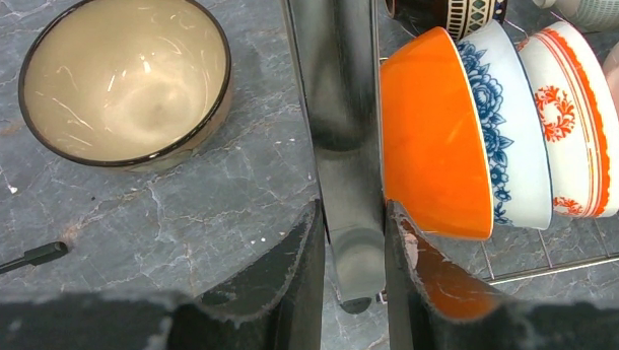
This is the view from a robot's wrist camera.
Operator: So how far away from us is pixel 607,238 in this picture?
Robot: The distance from the camera to pixel 607,238 is 11.7 in.
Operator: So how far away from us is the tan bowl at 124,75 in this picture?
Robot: The distance from the camera to the tan bowl at 124,75 is 13.2 in.
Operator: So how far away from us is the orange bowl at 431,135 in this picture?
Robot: The distance from the camera to the orange bowl at 431,135 is 7.4 in.
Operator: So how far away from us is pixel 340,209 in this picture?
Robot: The distance from the camera to pixel 340,209 is 5.1 in.
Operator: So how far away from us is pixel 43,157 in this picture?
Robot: The distance from the camera to pixel 43,157 is 13.6 in.
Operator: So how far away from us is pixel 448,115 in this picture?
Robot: The distance from the camera to pixel 448,115 is 7.3 in.
